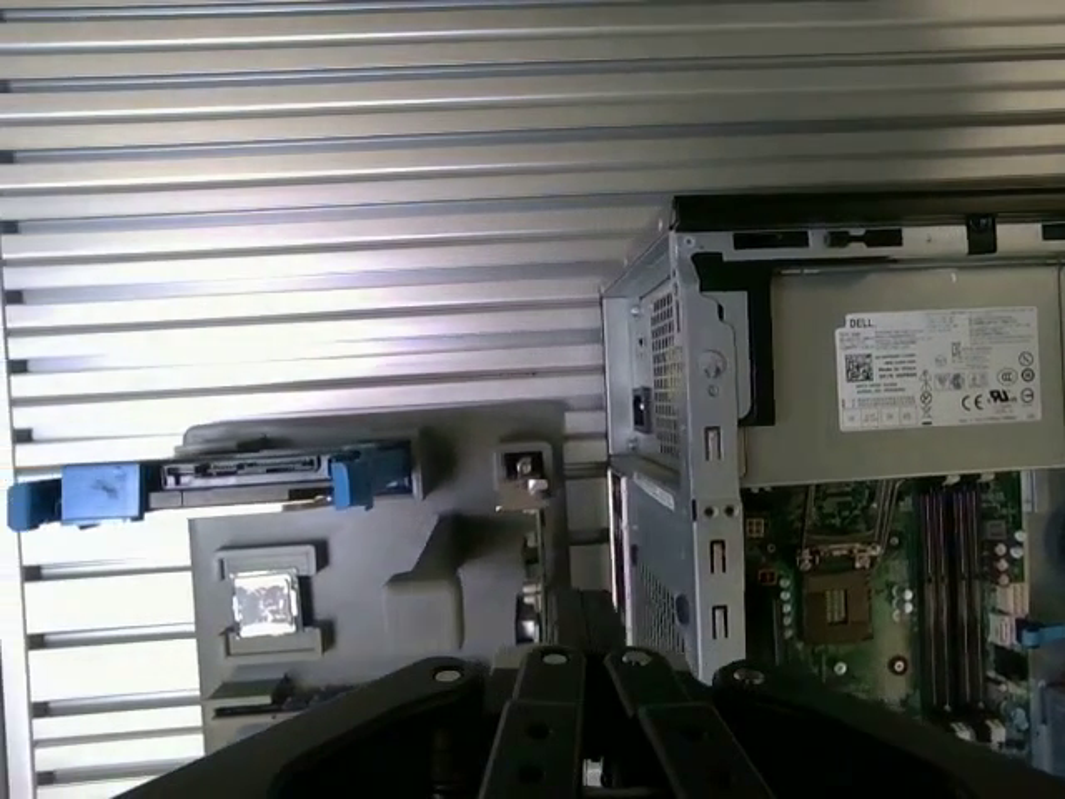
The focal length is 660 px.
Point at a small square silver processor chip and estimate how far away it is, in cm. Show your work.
Position in the image: (263, 595)
Opposite edges: (233, 605), (298, 602)
Span in the image = sqrt((298 - 233)**2 + (605 - 602)**2) = 65 px
Actual span ~ 3.6 cm
Distance = focal length * actual span / span in the image = 660 * 3.6 / 65 = 36.6 cm
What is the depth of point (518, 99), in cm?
38.4
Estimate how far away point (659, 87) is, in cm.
38.7
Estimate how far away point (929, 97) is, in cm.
39.2
